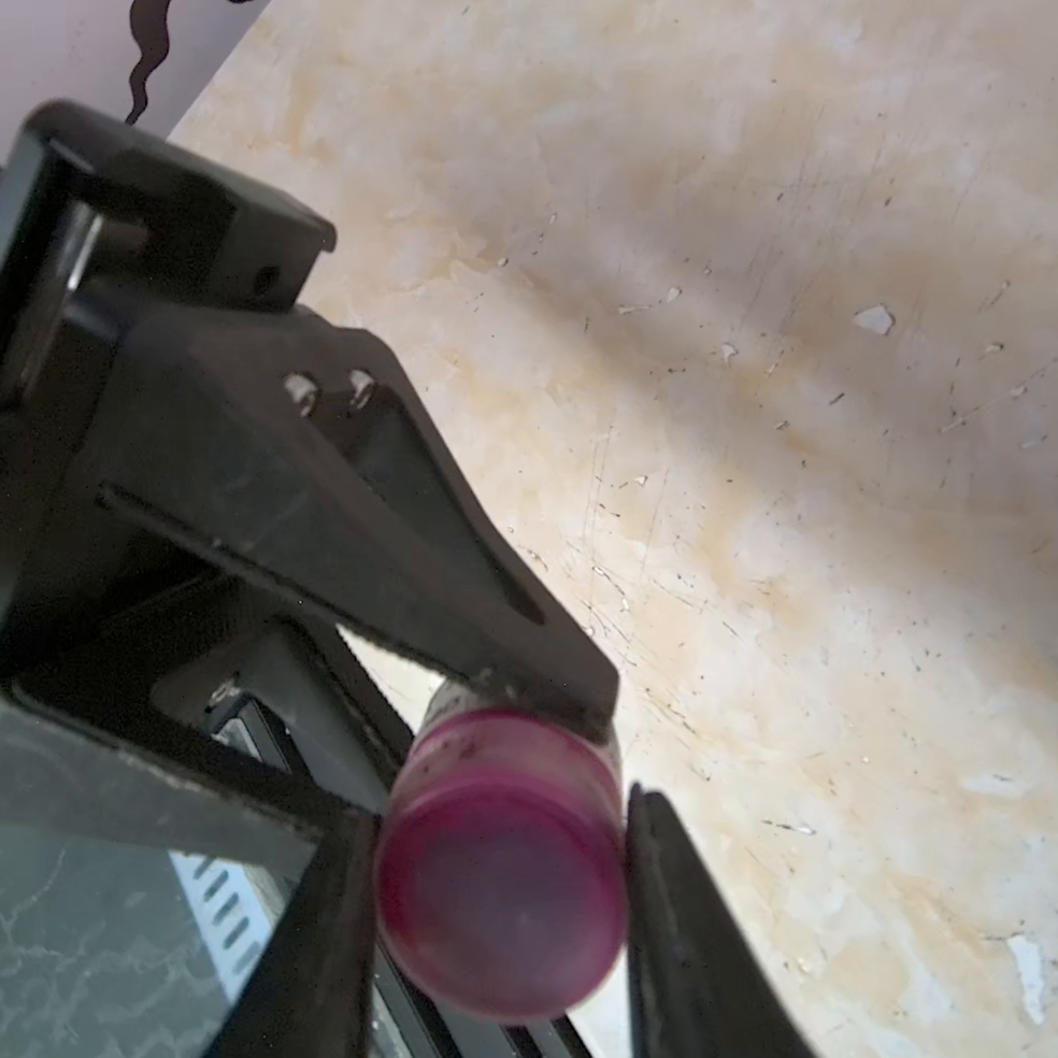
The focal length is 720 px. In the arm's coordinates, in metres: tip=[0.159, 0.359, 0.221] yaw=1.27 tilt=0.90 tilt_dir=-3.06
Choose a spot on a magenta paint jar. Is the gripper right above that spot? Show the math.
Magenta paint jar: at (503, 892)
Going straight down, the gripper lands at: (492, 845)
Gap right in the image ~ 0.004 m
Gap up in the image ~ -0.004 m
Image right, in the arm's axes = (cos(yaw), sin(yaw)) = (cos(1.27), sin(1.27)) = (0.296, 0.955)
Image up, in the arm's axes = (-sin(yaw), cos(yaw)) = (-0.955, 0.296)
Move = gap right * image right + gap up * image up = 0.004 * (0.296, 0.955) + (-0.004) * (-0.955, 0.296) = (0.005, 0.003) m
Goal = tip + move = (0.159, 0.359) + (0.005, 0.003) = (0.164, 0.362) m
Distance to move = sqrt(0.005**2 + 0.003**2) = 0.006 m
Lined up (within 0.02 m)? 0.006 < 0.02, so yes
